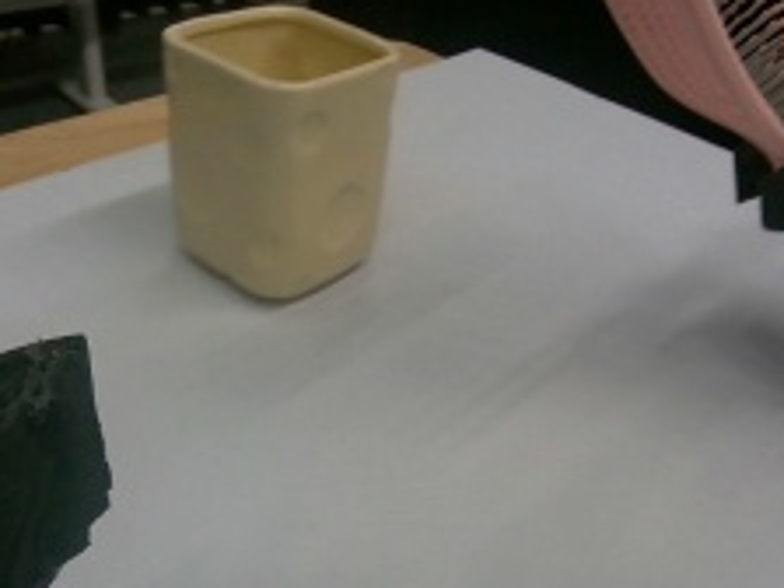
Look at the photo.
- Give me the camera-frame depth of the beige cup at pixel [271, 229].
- 33.0 centimetres
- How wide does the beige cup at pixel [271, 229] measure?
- 9.5 centimetres
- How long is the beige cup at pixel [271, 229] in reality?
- 13.7 centimetres
